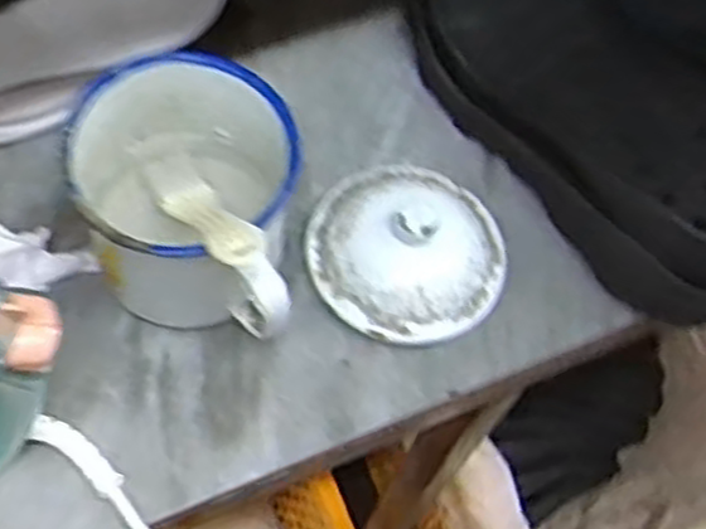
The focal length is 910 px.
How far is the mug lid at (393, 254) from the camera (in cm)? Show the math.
Endpoints: (304, 254), (506, 254)
Physical size ≈ 10.6 cm
Apparent size = 506 − 304 = 202 px
Depth = focal length × physical size / apparent size = 910 × 10.6 / 202 = 47.8 cm
